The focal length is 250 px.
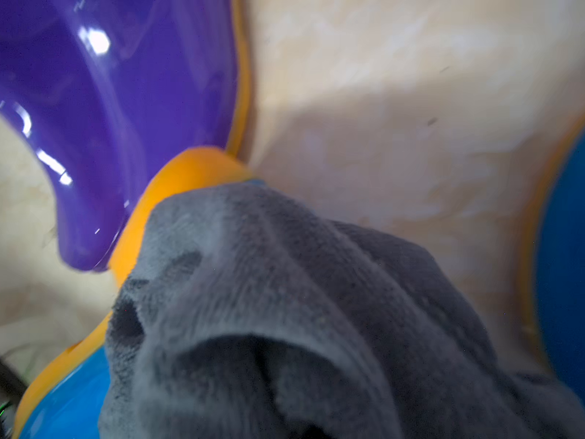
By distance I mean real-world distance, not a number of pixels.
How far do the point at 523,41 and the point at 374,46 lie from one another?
0.065 m

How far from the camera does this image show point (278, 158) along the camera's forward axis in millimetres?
159

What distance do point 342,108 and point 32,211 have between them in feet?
1.335

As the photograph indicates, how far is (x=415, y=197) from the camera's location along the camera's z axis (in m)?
0.131

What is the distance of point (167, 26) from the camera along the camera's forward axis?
0.116 metres

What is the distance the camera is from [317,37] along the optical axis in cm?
15.0

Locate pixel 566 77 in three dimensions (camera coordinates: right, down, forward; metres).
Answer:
(0.116, -0.056, 0.109)

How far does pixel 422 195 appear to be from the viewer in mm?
130

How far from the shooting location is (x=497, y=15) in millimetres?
117

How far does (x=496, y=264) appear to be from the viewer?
0.119 m

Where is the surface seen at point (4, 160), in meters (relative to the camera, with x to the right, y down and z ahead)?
(-0.435, -0.083, 0.342)

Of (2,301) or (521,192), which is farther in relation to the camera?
(2,301)

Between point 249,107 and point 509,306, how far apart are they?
17.4 centimetres

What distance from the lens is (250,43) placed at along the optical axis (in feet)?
0.550

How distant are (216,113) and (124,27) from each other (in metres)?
0.055

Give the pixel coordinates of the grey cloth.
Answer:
(297, 304)

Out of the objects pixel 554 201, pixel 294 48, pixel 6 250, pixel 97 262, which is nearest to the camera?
pixel 554 201

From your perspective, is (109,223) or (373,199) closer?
(373,199)
